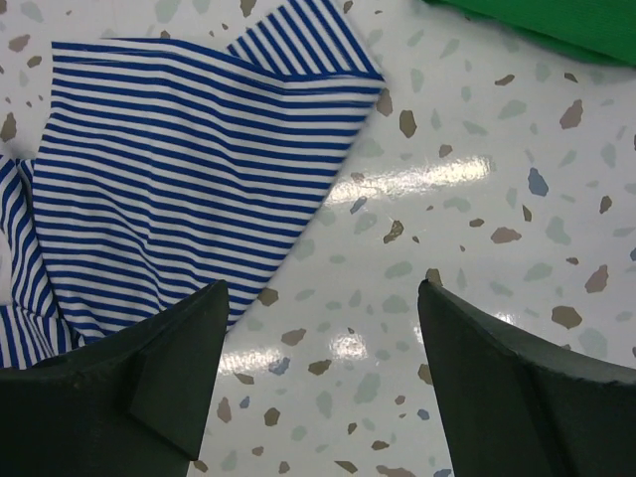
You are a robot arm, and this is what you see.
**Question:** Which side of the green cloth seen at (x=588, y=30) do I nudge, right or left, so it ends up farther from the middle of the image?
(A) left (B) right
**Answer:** (A) left

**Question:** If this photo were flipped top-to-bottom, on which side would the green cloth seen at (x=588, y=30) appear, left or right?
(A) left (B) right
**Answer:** (B) right

